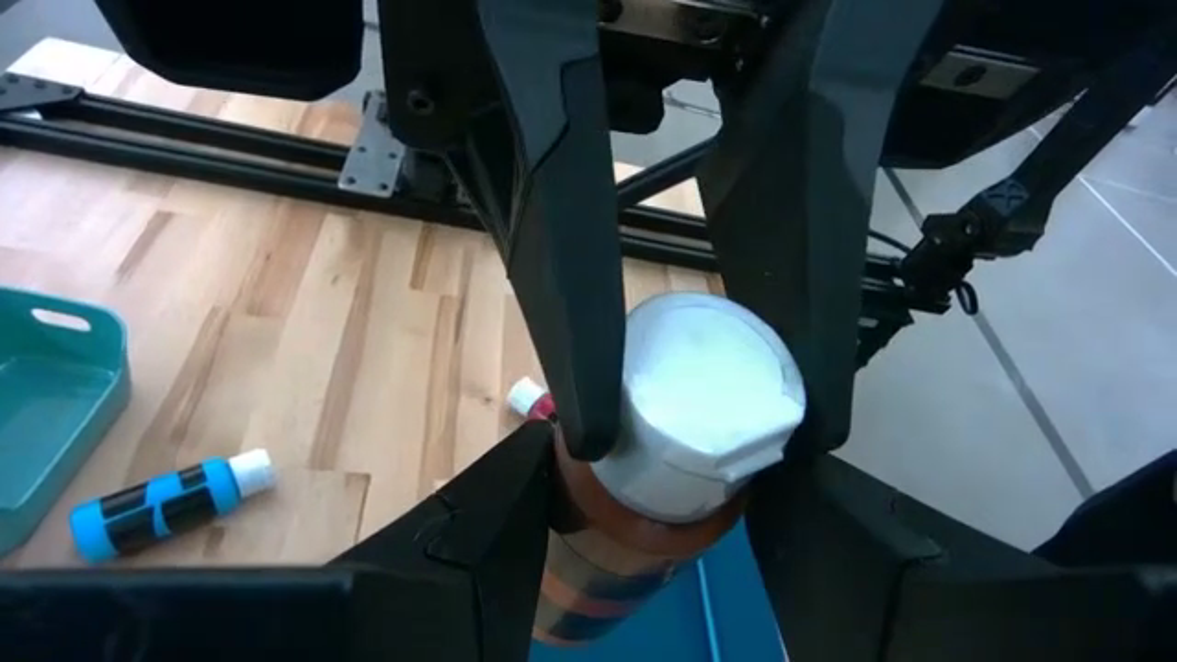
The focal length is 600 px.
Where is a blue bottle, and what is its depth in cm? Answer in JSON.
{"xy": [164, 501], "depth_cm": 34.0}
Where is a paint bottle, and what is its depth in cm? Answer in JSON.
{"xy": [708, 394], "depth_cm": 7.7}
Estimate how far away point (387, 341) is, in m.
0.495
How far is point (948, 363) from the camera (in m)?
2.181
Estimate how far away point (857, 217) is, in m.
0.086
